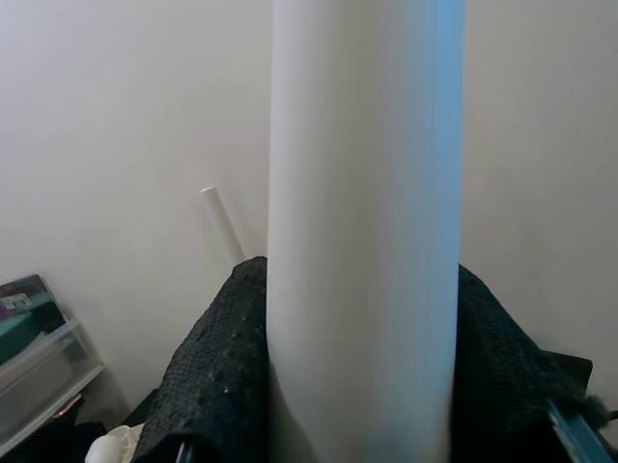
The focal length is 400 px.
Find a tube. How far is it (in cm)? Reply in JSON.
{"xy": [366, 232], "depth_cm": 5.7}
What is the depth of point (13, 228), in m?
0.781
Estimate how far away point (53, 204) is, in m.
0.762
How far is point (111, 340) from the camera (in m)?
0.851
